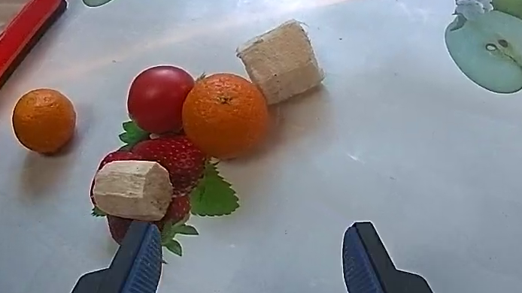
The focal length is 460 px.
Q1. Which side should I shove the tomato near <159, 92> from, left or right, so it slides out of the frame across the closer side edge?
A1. right

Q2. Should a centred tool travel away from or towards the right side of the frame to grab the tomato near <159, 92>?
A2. away from

